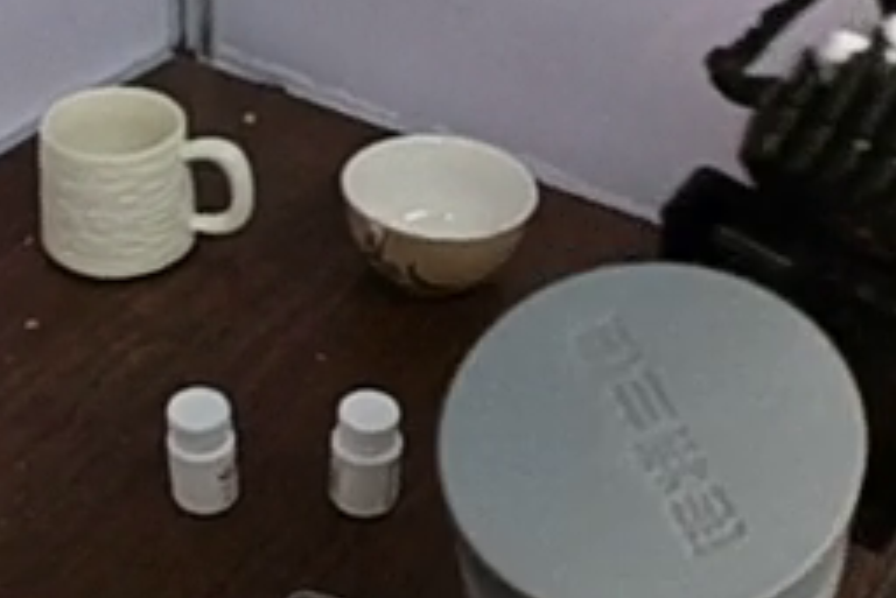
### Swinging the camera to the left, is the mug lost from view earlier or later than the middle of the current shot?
later

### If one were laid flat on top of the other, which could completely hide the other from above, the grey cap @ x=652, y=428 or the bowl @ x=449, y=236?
the bowl

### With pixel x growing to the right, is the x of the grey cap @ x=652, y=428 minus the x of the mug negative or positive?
positive

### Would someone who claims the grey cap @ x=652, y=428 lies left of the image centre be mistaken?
yes

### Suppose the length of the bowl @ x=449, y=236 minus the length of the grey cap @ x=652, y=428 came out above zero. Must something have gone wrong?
no

